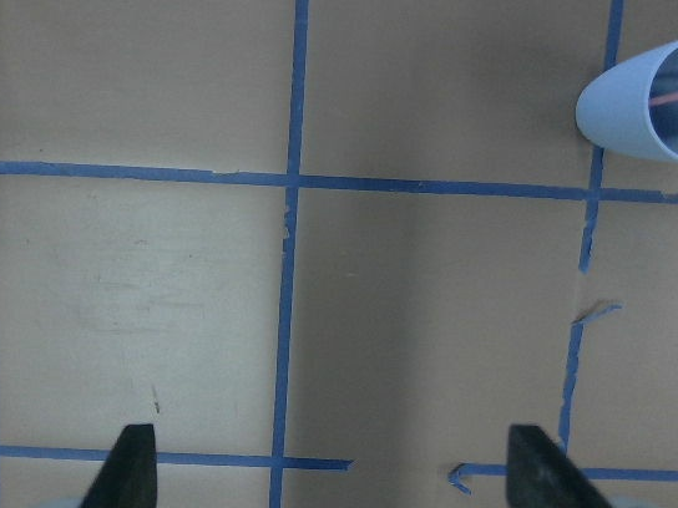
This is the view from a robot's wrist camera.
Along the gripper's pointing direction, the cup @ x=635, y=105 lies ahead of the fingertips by 0.215 m.
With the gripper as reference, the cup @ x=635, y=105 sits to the right.
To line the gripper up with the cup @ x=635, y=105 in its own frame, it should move 0.205 m to the right and 0.113 m up.
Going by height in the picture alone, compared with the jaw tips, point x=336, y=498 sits lower.
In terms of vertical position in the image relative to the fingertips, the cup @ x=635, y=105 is further up.
